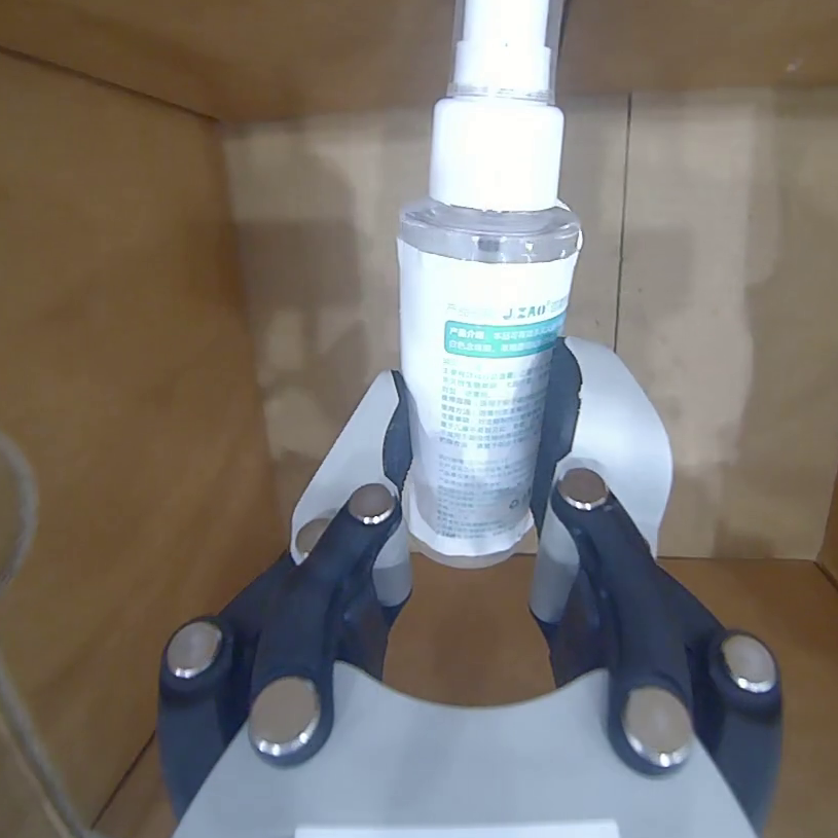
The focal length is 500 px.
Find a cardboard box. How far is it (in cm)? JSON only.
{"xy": [46, 321], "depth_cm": 13.6}
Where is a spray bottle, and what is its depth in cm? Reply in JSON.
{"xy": [486, 340], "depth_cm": 10.8}
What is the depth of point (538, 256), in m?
0.10
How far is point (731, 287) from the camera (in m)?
0.21
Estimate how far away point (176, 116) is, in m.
0.18
